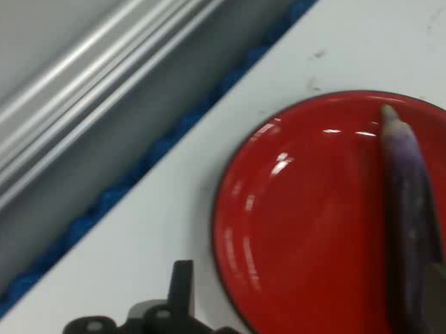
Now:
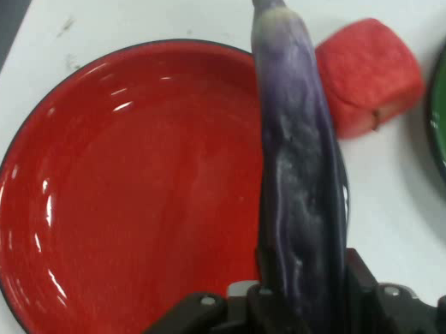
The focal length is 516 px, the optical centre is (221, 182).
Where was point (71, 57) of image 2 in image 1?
[314, 79]
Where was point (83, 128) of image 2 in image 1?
[310, 137]
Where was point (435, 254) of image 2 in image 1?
out of view
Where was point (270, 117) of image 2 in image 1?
moved
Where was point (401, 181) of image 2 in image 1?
out of view
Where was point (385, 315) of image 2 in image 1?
on the gripper
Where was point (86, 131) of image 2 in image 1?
[311, 140]
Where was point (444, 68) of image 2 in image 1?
out of view
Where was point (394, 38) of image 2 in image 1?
out of view
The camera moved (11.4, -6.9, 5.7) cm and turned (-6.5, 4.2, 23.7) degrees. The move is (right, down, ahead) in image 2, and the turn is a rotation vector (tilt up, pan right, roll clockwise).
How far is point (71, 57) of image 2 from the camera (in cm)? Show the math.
Same point in image 1: (314, 79)
Lens distortion: small
Without the rotation = (314, 79) rotated by (6.5, -4.2, -23.7) degrees = (216, -3)
Parallax in x = 216 − 71 = 145 px
Pixels from centre = 216 − 221 = -5 px
Depth = (focal length × move right − pixels from centre × move ahead) ÷ parallax = (516 × 11.4 − (-5) × 5.7) ÷ 145 = (5882.4 − (-28.5)) ÷ 145 = 5910.9 ÷ 145 = 40.8 cm
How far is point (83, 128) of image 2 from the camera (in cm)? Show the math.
Same point in image 1: (310, 137)
Lens distortion: small
Without the rotation = (310, 137) rotated by (6.5, -4.2, -23.7) degrees = (236, 55)
Parallax in x = 236 − 83 = 153 px
Pixels from centre = 236 − 221 = 15 px
Depth = (focal length × move right − pixels from centre × move ahead) ÷ parallax = (516 × 11.4 − 15 × 5.7) ÷ 153 = (5882.4 − 85.5) ÷ 153 = 5796.9 ÷ 153 = 37.9 cm
